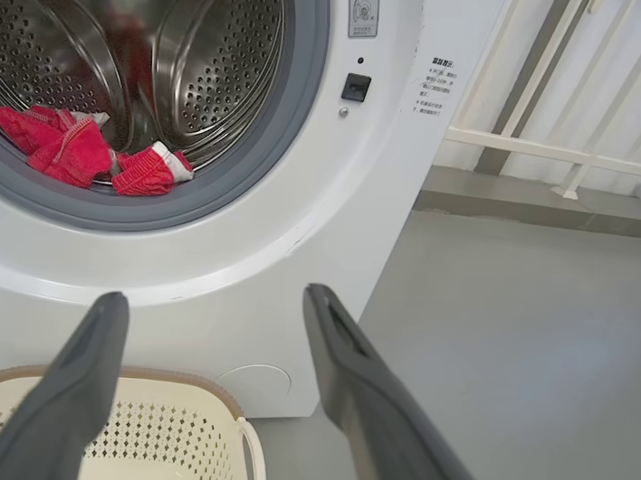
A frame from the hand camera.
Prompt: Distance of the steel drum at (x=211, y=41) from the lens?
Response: The depth is 56.4 centimetres.

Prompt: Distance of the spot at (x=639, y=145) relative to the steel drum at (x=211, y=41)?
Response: The distance is about 149.9 centimetres.

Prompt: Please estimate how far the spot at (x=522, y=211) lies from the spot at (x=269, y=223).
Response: Straight line: 123.9 centimetres.

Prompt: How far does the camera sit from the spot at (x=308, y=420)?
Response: It's about 60.6 centimetres away.

